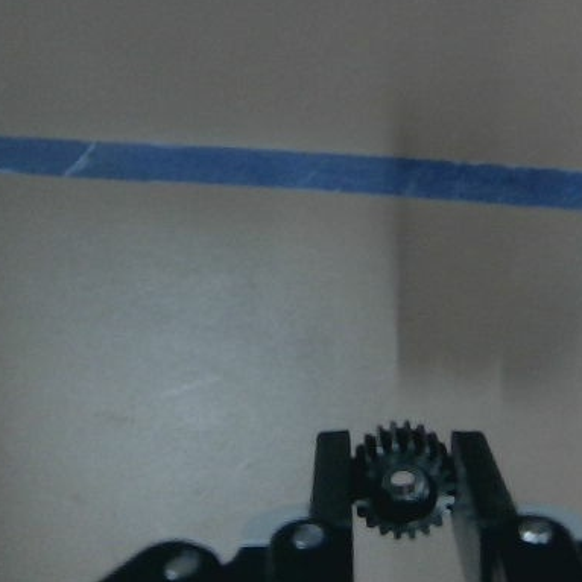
Work out how far the gripper fingertips are from the small black gear at (403, 465). Use mm.
=> 14
